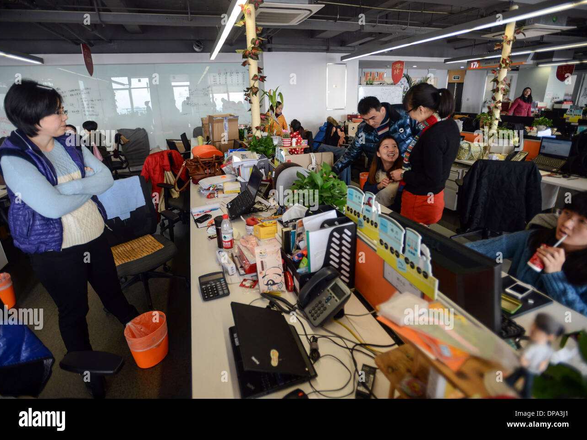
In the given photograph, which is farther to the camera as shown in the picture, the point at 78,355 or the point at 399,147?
the point at 399,147

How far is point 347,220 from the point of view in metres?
1.57

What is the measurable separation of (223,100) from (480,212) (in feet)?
24.6

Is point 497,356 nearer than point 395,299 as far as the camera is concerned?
Yes

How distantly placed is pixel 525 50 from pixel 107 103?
10.9 meters

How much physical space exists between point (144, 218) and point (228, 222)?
105 cm

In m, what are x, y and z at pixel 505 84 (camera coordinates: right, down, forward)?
(3.23, -2.07, 4.76)

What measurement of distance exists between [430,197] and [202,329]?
1794 mm

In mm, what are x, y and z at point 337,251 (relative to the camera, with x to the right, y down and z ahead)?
(217, 153, 1526)

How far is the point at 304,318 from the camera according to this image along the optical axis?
1441 mm

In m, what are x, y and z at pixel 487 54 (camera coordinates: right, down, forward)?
(5.10, -4.34, 8.19)

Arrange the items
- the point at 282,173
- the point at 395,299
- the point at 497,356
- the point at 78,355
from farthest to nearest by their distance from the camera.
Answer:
the point at 282,173
the point at 78,355
the point at 395,299
the point at 497,356

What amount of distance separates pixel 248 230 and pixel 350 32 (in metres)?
9.28

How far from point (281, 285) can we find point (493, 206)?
2697 mm

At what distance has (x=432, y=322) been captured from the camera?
2.77ft

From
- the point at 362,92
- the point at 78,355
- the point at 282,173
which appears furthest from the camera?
the point at 362,92

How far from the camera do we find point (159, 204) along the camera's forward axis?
3.60 m

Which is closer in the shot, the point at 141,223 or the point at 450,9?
the point at 141,223

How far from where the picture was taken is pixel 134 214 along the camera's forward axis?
2.63m

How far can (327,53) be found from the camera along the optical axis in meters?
9.30

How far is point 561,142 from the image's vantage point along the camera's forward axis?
3.95 metres

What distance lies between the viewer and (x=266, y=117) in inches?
154

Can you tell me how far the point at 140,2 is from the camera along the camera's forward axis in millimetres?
6288
